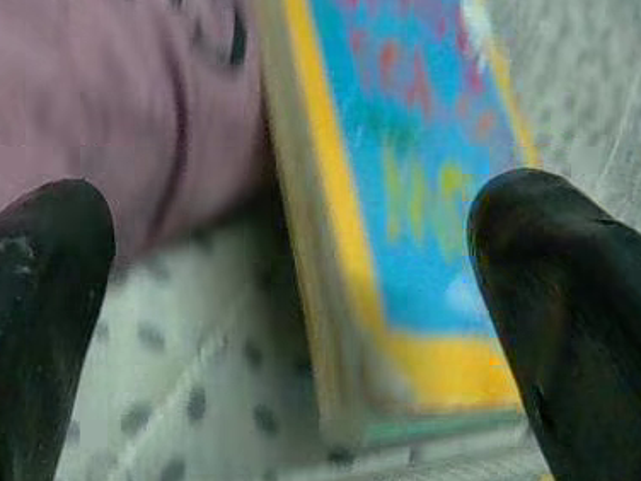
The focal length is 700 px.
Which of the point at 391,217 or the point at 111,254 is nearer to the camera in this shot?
the point at 111,254

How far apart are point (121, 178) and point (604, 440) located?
0.08 metres

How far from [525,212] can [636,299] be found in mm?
22

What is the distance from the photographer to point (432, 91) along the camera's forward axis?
207 mm

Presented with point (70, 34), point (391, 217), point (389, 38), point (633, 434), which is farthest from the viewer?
point (389, 38)

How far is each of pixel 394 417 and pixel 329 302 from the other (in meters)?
0.03

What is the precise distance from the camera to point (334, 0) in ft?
0.58

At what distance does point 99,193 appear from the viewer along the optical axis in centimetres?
10.6

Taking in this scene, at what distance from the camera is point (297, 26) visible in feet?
0.52

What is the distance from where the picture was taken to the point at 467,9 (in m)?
0.27

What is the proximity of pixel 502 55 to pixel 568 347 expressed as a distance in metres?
0.23

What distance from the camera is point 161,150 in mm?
126

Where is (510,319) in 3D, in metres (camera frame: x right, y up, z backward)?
(0.024, -0.010, -0.095)

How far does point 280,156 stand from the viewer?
154mm

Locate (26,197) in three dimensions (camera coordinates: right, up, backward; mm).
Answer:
(-43, 6, -98)

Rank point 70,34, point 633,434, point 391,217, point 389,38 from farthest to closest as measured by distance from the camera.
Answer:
point 389,38 > point 391,217 > point 70,34 > point 633,434

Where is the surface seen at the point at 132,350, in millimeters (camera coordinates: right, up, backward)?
(-43, -25, -156)

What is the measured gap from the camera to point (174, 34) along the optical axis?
12.8 centimetres

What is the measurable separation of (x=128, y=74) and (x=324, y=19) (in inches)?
2.68

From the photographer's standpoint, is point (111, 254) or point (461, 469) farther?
point (461, 469)

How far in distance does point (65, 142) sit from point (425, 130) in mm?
110

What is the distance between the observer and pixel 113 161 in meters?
0.12

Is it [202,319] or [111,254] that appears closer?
[111,254]
